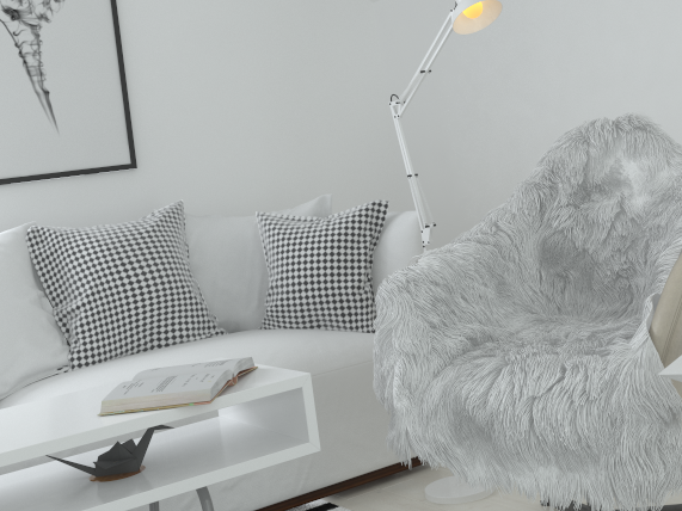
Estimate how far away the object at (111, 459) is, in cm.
215.6
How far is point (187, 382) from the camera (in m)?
2.19
